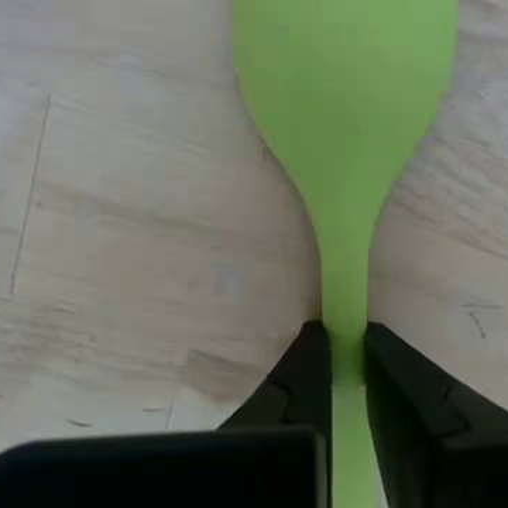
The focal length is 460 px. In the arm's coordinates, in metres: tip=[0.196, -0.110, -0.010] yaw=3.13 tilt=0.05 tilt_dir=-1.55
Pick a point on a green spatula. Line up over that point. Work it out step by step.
Green spatula: pixel (342, 98)
Going straight down, the gripper lands at: (345, 331)
Gap right in the image ≈ -0.002 m
Gap up in the image ≈ 0.055 m
Image right, in the arm's axes = (cos(yaw), sin(yaw)) = (cos(3.13), sin(3.13)) = (-1.000, 0.012)
Image up, in the arm's axes = (-sin(yaw), cos(yaw)) = (-0.012, -1.000)
Move = gap right × image right + gap up × image up = -0.002 × (-1.000, 0.012) + 0.055 × (-0.012, -1.000) = (0.001, -0.055) m
Goal = tip + move = (0.196, -0.110) + (0.001, -0.055) = (0.197, -0.165) m
Length of the move = √(0.001² + (-0.055)²) = 0.055 m
Lined up before the move (within 0.02 m)? 0.055 ≥ 0.02, so no
